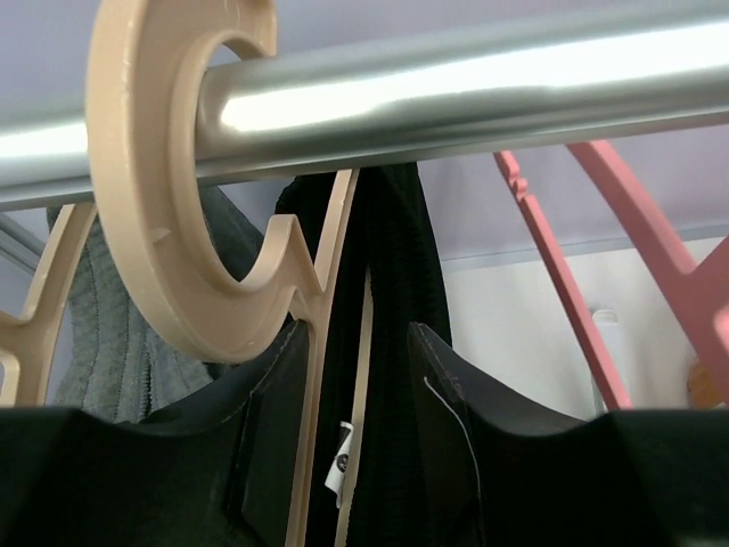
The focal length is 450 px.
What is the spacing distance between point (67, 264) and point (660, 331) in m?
0.583

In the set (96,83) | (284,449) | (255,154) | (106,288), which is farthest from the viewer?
(106,288)

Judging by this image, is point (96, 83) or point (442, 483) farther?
point (442, 483)

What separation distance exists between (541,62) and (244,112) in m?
0.051

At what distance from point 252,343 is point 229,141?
0.146 feet

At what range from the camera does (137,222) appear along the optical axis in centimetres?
6.6

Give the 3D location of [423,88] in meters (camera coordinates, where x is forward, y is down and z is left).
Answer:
(0.073, -0.031, -0.009)

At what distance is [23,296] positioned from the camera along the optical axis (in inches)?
21.47

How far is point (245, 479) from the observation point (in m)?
0.074

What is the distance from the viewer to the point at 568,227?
0.584m

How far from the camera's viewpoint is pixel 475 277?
60.3 centimetres

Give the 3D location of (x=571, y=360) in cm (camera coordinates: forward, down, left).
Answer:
(52.3, 9.8, -24.3)

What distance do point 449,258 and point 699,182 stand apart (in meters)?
0.310

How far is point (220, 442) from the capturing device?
0.204 feet

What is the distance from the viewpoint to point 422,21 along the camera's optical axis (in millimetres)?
342

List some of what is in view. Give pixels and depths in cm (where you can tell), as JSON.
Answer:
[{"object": "grey shorts", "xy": [113, 332], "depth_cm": 27.1}, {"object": "beige hanger", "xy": [141, 228]}]

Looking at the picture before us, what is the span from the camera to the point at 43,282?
0.629 feet

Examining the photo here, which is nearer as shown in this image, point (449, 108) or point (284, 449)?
point (449, 108)
